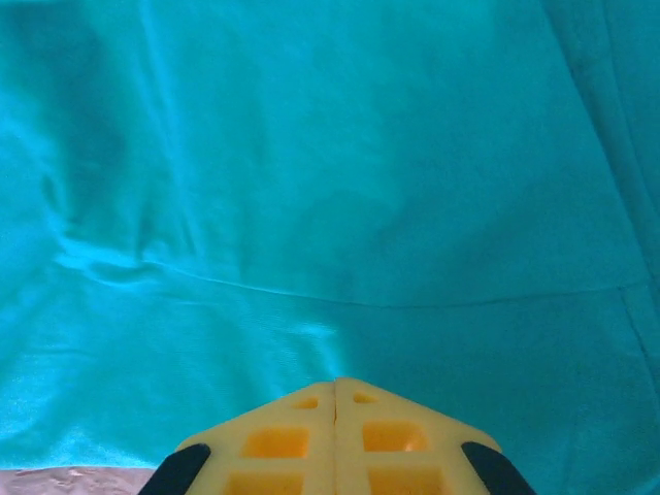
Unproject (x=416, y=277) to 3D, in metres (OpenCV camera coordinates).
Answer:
(0.024, 0.008, 0.113)

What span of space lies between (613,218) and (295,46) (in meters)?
0.09

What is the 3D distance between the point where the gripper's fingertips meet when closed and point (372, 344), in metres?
0.03

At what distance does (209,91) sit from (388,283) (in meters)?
0.08

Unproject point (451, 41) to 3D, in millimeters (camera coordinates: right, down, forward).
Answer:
(30, -51, 99)

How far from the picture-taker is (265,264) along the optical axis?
129 mm

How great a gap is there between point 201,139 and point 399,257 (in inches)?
2.88

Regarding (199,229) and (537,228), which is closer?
(537,228)

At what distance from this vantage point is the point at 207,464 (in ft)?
0.19

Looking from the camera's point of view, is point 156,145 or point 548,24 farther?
point 156,145

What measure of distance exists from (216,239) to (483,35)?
0.10m

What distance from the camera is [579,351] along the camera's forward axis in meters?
0.10

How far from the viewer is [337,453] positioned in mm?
61

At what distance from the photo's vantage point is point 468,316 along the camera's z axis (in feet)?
0.36

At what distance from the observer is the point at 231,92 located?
4.85 inches

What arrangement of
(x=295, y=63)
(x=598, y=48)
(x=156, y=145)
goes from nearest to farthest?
(x=598, y=48)
(x=295, y=63)
(x=156, y=145)

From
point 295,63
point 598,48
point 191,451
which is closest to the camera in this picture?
point 191,451

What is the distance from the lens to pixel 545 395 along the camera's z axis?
10.5cm

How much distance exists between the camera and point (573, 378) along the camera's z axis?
0.10 meters

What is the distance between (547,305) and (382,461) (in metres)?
0.07

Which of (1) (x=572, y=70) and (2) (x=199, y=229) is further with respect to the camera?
(2) (x=199, y=229)

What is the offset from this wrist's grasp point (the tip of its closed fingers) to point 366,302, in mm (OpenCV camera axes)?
(9, -19, 26)

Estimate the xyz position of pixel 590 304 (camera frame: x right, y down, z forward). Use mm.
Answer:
(63, 14, 98)

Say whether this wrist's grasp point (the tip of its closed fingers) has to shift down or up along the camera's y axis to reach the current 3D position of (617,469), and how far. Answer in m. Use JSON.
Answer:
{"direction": "down", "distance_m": 0.021}

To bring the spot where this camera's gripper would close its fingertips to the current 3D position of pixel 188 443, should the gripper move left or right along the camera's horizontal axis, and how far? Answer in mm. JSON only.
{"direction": "left", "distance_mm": 24}

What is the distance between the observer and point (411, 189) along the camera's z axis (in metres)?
0.11

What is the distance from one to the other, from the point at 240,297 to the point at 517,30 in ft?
0.35
